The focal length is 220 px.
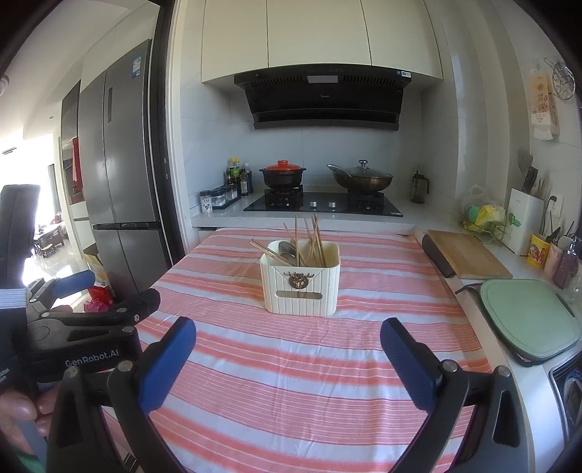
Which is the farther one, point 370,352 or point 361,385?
point 370,352

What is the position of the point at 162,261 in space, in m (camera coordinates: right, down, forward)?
(-0.698, 0.053, 1.116)

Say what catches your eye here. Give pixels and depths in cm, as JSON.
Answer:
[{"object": "holder", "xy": [301, 282], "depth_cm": 43.9}]

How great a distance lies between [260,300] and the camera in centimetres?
53.4

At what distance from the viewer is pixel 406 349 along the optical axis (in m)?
0.080

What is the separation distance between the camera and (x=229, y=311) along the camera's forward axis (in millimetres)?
497

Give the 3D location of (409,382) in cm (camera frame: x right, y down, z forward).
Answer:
(5.1, 5.5, 7.2)

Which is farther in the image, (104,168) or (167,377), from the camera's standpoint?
(104,168)

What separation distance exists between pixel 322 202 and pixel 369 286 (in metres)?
0.671

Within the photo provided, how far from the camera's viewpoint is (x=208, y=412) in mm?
268

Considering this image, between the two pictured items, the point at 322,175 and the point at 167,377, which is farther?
the point at 322,175

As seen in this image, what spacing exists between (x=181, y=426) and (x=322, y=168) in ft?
4.706

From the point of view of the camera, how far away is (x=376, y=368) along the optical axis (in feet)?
1.103

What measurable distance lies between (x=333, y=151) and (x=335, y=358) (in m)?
1.261

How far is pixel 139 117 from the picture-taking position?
0.780 meters

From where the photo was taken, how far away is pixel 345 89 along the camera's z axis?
0.944 m

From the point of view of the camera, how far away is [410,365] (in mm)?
74

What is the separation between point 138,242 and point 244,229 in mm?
709
